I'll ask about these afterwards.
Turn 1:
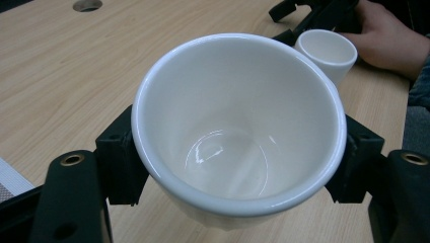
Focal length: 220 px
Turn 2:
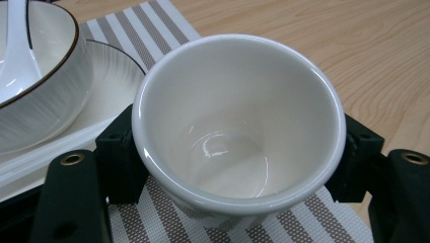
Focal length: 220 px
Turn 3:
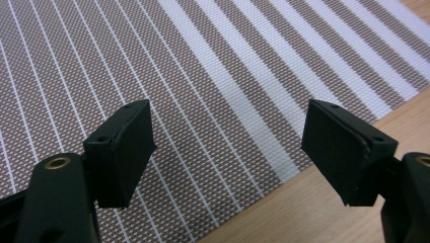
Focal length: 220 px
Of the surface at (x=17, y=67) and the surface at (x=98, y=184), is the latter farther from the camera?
no

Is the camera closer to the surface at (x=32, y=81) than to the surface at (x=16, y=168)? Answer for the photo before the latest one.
no

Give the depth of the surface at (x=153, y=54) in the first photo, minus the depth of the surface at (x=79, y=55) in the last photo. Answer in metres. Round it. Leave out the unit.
0.18

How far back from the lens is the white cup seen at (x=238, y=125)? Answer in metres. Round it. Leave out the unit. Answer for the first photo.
0.13

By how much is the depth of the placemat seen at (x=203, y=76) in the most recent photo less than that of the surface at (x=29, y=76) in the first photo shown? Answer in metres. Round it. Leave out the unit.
0.15

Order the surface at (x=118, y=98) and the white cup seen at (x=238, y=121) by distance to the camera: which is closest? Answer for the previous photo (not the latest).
white cup seen at (x=238, y=121)

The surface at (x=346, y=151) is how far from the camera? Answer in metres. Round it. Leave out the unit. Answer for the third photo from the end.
0.08

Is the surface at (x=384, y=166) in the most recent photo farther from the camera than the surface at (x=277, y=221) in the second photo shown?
no

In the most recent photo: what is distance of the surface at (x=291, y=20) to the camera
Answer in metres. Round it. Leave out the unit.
0.15

